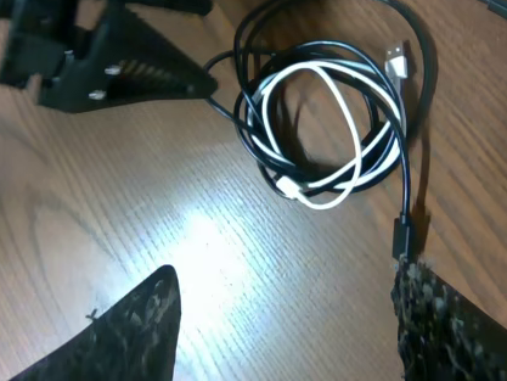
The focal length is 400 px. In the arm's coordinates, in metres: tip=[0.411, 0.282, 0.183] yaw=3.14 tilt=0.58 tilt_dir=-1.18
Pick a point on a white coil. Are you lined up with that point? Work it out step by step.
White coil: at (320, 206)
Going straight down, the gripper lands at: (342, 236)
Gap right in the picture ≈ -0.014 m
Gap up in the picture ≈ 0.021 m
Picture right, in the arm's axes = (cos(yaw), sin(yaw)) = (cos(3.14), sin(3.14)) = (-1.000, 0.002)
Picture up, in the arm's axes = (-sin(yaw), cos(yaw)) = (-0.002, -1.000)
Move = gap right × picture right + gap up × picture up = -0.014 × (-1.000, 0.002) + 0.021 × (-0.002, -1.000) = (0.014, -0.021) m
New position = tip + move = (0.411, 0.282) + (0.014, -0.021) = (0.425, 0.261) m
Distance to move = √(0.014² + (-0.021)²) = 0.025 m
Lined up (within 0.02 m)? 0.025 ≥ 0.02, so no
